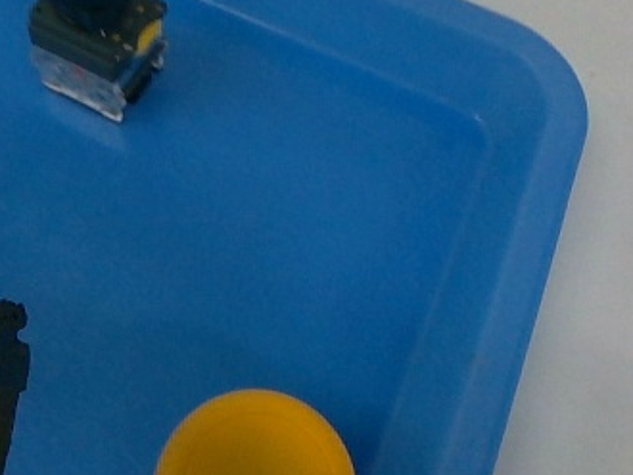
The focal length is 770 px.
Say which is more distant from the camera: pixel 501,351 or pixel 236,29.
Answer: pixel 236,29
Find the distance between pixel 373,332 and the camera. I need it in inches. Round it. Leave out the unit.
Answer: 10
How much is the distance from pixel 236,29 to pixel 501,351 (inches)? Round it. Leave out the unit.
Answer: 6
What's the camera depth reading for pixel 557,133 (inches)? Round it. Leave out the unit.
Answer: 10
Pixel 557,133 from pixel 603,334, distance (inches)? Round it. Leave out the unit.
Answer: 3
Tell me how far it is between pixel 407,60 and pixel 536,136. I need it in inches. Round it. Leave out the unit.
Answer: 2
